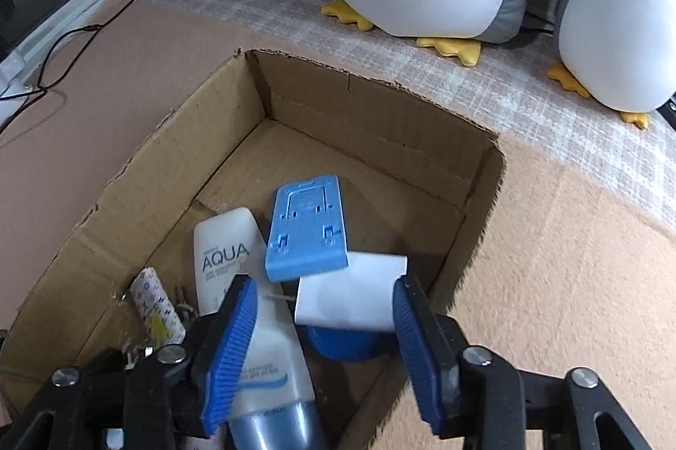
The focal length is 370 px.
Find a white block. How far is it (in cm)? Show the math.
Position in the image: (350, 298)
Edge pixels: (347, 328), (354, 252)
Apparent size = sqrt((354 - 347)**2 + (328 - 252)**2) = 76 px
Actual size ~ 3.3 cm
Depth = focal length * actual size / apparent size = 370 * 3.3 / 76 = 16.1 cm
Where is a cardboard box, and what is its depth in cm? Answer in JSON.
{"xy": [273, 120], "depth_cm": 25.6}
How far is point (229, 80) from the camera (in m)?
0.215
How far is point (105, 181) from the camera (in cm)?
25.5
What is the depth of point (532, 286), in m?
0.183
